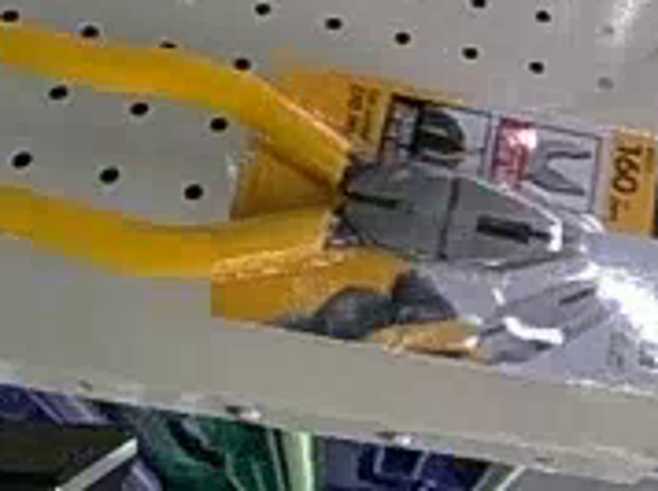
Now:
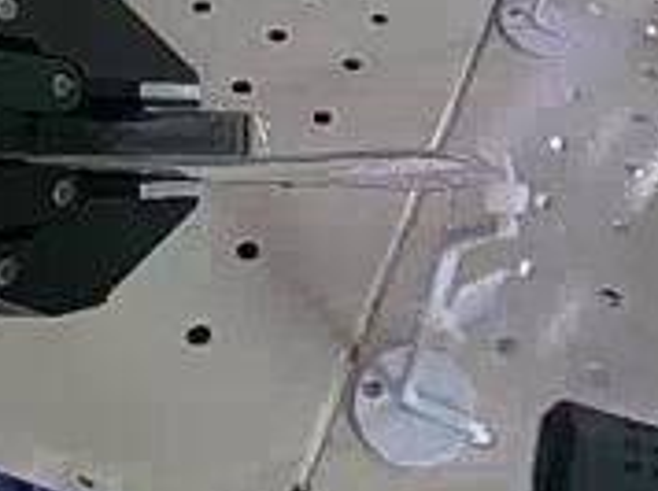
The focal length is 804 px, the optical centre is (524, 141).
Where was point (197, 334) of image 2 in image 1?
hidden
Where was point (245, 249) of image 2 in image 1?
hidden
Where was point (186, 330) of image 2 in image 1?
hidden
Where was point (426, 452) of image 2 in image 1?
out of view
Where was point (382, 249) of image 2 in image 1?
out of view
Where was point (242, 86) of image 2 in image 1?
hidden
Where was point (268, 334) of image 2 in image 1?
hidden
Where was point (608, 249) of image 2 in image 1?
out of view
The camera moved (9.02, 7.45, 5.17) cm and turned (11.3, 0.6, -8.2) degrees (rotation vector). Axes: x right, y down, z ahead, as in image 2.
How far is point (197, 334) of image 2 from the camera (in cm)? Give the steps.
In image 1: hidden, so can't triangulate
Depth ≈ 21.4 cm
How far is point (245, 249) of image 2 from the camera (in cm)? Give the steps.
In image 1: hidden, so can't triangulate
Depth ≈ 23.3 cm
